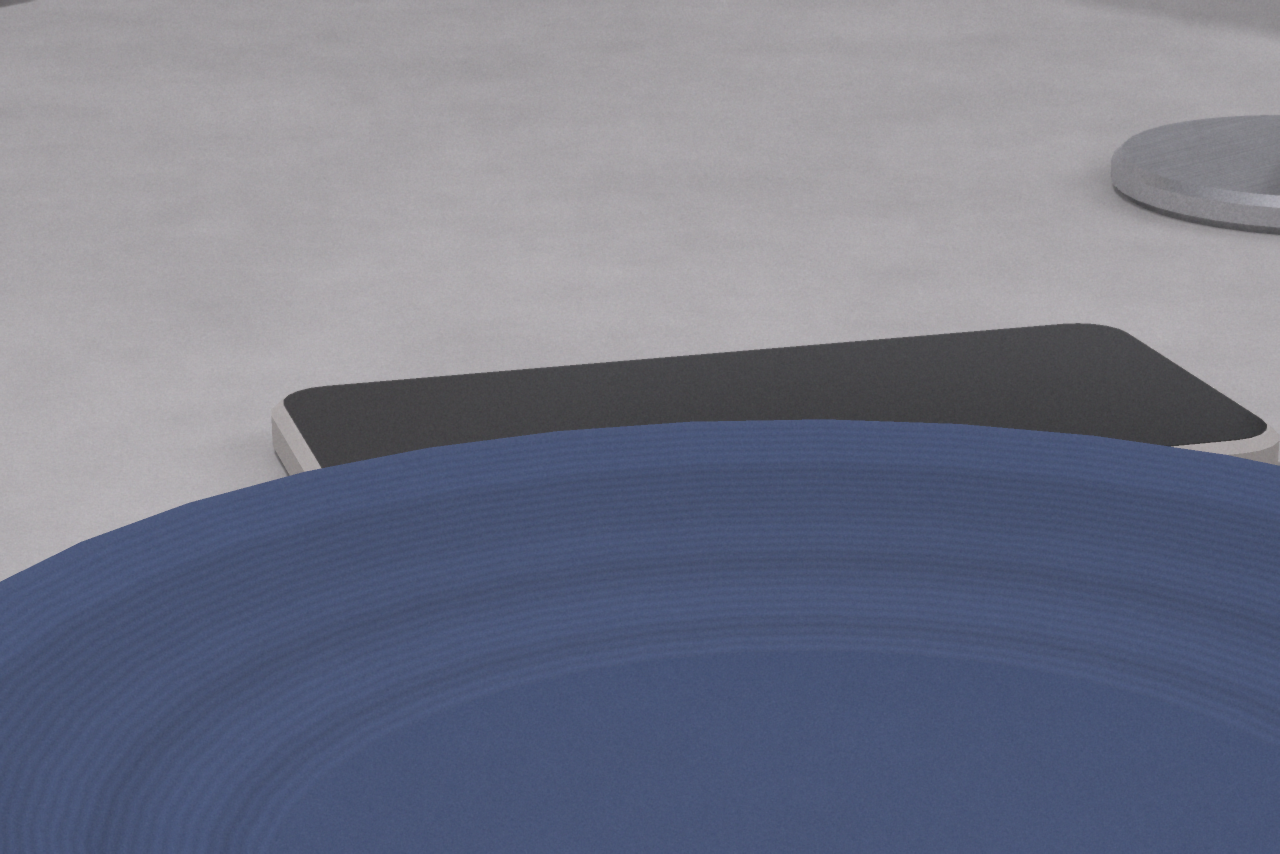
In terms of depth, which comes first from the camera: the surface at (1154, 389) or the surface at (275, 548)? the surface at (275, 548)
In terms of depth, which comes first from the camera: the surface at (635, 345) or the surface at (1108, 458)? the surface at (1108, 458)
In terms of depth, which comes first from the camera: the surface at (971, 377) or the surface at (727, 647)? the surface at (727, 647)
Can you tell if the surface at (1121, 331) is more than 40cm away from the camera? yes
